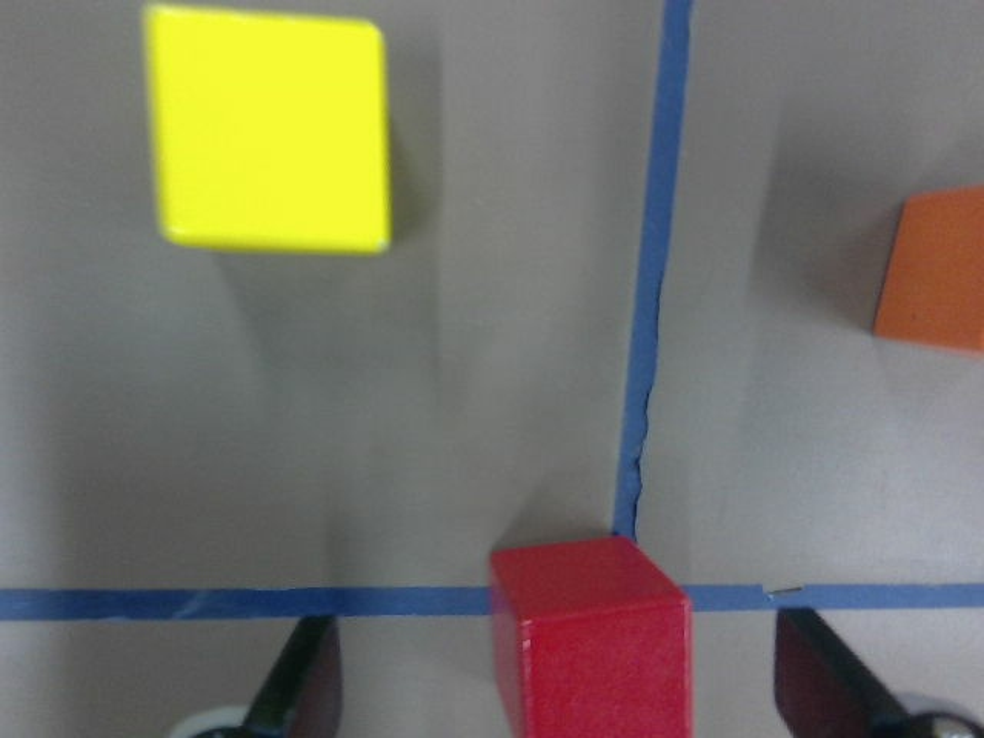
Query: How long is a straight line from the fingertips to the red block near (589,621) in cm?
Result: 3.3 cm
